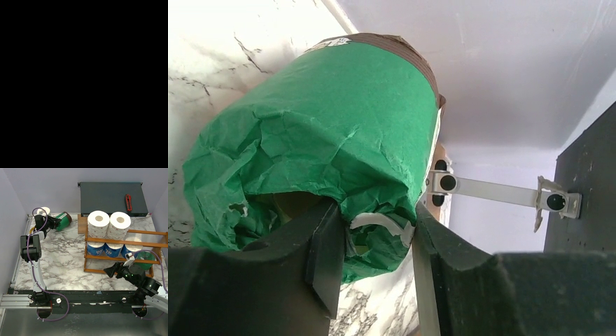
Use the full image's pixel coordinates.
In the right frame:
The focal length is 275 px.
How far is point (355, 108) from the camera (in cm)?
11.9
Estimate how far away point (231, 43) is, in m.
0.16
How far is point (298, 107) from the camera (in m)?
0.11
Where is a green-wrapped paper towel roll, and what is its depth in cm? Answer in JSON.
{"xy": [322, 126], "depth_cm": 10.4}
